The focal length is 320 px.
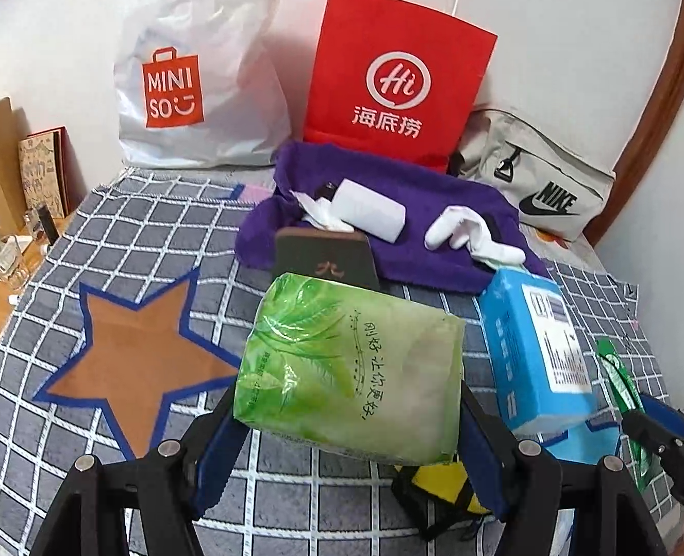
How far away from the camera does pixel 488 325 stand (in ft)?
0.976

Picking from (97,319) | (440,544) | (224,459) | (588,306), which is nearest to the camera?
(224,459)

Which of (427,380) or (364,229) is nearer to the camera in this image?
(427,380)

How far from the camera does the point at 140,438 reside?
170 mm

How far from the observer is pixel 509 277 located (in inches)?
11.11

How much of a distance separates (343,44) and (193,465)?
441 mm

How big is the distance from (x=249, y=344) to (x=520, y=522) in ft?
0.304

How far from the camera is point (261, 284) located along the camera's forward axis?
0.944 ft

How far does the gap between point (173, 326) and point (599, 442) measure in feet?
1.456

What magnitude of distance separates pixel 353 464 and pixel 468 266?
0.876 ft

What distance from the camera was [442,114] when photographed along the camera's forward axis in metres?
0.392

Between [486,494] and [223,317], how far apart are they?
0.755 feet

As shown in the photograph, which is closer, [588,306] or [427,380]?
[427,380]

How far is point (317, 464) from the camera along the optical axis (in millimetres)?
189

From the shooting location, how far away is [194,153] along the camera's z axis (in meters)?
0.362

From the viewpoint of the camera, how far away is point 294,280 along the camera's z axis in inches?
4.38

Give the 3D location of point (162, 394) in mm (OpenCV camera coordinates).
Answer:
(-134, 84, 196)

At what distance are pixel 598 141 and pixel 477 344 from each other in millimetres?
626

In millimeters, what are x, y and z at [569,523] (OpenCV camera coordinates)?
(213, 222, 167)

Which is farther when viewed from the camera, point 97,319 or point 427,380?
point 97,319

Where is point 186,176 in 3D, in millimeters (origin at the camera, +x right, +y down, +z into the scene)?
(-207, -139, 373)

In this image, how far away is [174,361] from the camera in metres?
0.215

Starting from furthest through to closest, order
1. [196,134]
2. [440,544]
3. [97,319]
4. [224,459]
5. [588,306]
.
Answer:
[588,306]
[196,134]
[97,319]
[440,544]
[224,459]
